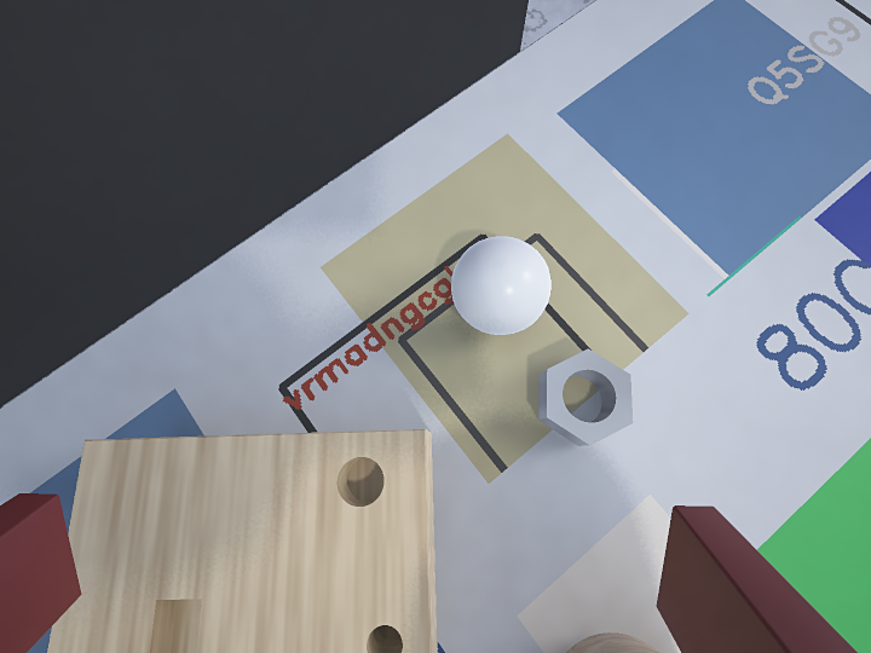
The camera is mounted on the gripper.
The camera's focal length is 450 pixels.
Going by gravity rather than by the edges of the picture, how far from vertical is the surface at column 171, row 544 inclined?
90 deg

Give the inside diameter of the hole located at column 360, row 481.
0.015 m

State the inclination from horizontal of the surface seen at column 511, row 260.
10 deg

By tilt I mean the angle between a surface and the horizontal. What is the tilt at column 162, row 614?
90 deg

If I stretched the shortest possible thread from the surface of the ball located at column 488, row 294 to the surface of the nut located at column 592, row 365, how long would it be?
0.018 m

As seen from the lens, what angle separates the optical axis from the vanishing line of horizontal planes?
74 deg

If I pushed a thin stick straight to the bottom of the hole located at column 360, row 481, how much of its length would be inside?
0.014 m

